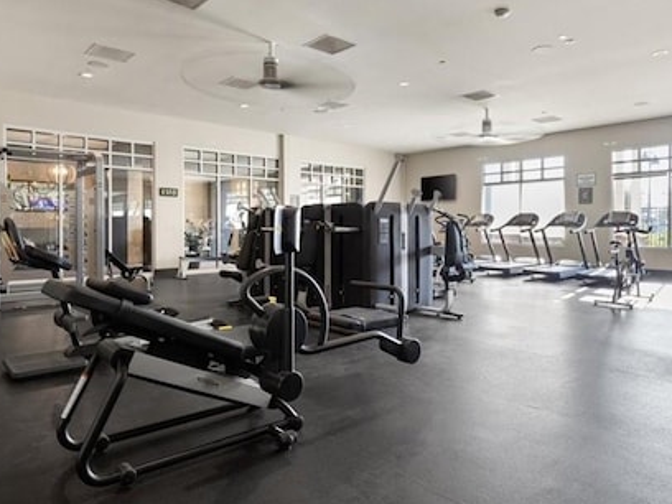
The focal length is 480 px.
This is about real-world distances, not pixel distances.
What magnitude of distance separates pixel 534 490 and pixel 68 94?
957cm

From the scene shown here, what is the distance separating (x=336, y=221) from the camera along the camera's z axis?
18.5 ft

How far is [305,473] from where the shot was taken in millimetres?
2274

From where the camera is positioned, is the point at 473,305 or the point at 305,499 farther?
the point at 473,305

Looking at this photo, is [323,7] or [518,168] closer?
[323,7]

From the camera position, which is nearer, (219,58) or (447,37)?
(219,58)

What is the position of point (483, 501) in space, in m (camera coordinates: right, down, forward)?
(0.62, 1.04, 2.04)

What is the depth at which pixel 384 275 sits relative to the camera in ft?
18.4

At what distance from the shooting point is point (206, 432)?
8.98 ft

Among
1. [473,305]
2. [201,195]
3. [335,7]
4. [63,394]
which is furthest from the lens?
[201,195]

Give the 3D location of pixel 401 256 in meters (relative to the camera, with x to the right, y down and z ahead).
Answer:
(0.79, 0.04, 5.79)

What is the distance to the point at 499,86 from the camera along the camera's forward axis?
7965mm

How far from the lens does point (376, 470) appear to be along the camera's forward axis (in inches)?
90.4

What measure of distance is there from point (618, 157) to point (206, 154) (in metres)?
9.76

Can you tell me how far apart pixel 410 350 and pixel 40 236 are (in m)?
8.31

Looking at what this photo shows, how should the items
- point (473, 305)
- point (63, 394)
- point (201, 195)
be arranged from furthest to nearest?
point (201, 195) → point (473, 305) → point (63, 394)

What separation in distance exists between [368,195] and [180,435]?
12.8 m

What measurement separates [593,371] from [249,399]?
274 centimetres

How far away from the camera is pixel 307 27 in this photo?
5.49m

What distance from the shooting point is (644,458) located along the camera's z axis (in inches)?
93.7

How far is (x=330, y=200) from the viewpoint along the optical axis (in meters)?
14.2

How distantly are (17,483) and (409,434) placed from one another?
189cm

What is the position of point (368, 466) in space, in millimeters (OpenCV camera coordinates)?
(155, 1019, 2329)
